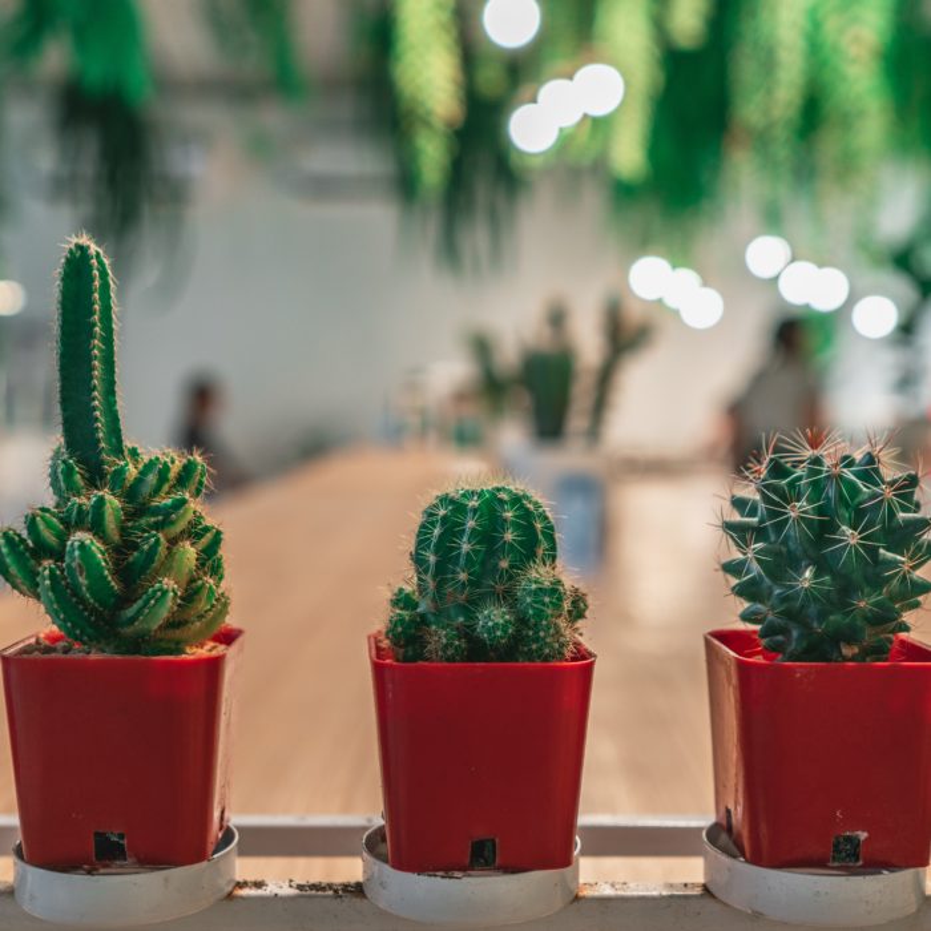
Prompt: Judging from the image, how far is the cactus seen at (486, 584) from the spot at (753, 678) in m? Roughly is fine. Return JSON.
Response: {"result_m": 0.09}

Prompt: Estimate the camera's range to the red plastic pot seen at (480, 760). Report lengths in m. Roughly is fine. Return JSON.
Response: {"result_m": 0.54}

Prompt: camera to the spot at (197, 774) distance pls
Report lengths in m. Roughly is fine. Return JSON.
Response: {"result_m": 0.54}

Prompt: Distance from the barrel cactus with yellow spines seen at (829, 551) to the red plastic pot seen at (480, 760) in m? Roughly is fine. Return JSON.
Response: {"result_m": 0.13}

Prompt: Can you measure the spot at (837, 702) to the spot at (197, 774) in m? Roughly is fine. Return JSON.
Response: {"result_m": 0.20}

Prompt: What's the range from the camera to the cactus seen at (486, 584) in m? Roughly is fine. Return JSON.
Response: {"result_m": 0.55}

Prompt: The spot at (902, 491) is how far from the camera in m? Roughly is fine. Return JSON.
Response: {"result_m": 0.55}

